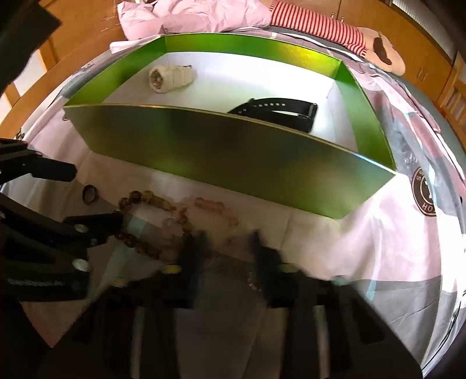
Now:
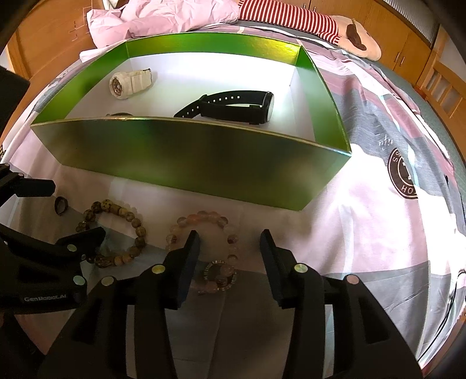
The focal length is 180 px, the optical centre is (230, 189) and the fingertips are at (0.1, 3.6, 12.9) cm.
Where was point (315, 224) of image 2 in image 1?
[352, 233]
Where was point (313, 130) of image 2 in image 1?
[356, 145]
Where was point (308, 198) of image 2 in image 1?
[349, 209]
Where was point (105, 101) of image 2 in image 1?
[143, 92]
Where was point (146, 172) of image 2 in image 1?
[187, 167]
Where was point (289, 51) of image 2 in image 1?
[328, 63]
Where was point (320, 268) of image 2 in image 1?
[353, 274]
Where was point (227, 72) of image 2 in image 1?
[265, 77]
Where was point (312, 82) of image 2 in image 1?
[353, 96]
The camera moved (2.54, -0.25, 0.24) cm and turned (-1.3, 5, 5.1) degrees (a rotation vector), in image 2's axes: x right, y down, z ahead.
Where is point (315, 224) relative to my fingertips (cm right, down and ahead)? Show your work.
In image 1: (352, 233)
Lens distortion: too large to triangulate
Depth: about 12.9 cm
Right of the camera: about 6.7 cm
Down from the camera: about 2.8 cm
From the fingertips = (right, down, depth) - fingertips = (6.7, 2.8, 12.9) - (0.1, 3.6, 12.9) = (6.6, -0.8, 0.0) cm
Between the fingers? no
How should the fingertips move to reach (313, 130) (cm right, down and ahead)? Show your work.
In image 1: (356, 145)
Lens distortion: too large to triangulate
Depth: about 12.8 cm
Right of the camera: about 6.7 cm
Down from the camera: about -4.7 cm
From the fingertips = (right, down, depth) - fingertips = (6.7, -4.7, 12.8) - (0.1, 3.6, 12.9) = (6.6, -8.3, -0.1) cm
Between the fingers? no
